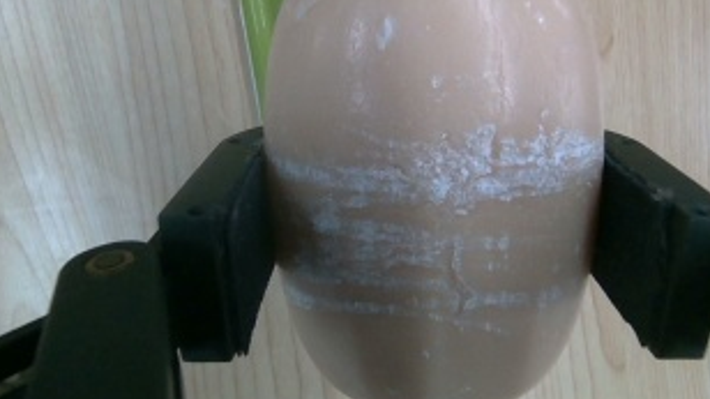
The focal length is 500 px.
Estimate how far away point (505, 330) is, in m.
0.071
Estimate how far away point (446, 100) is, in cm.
6.3
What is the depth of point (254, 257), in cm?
7.2
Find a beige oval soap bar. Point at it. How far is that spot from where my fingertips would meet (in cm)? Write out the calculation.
Where the fingertips would meet: pixel (437, 176), depth ≈ 11.2 cm
Beige oval soap bar: pixel (434, 128), depth ≈ 6.4 cm
Ahead = object depth − fingertip depth = 6.4 − 11.2 = -4.8 cm
Right of the fingertips ≈ -0.4 cm
Down from the fingertips ≈ -0.9 cm
Straight-line distance = √(ahead² + right² + down²) = √((-4.8)² + (-0.4)² + (-0.9)²) = 4.9 cm
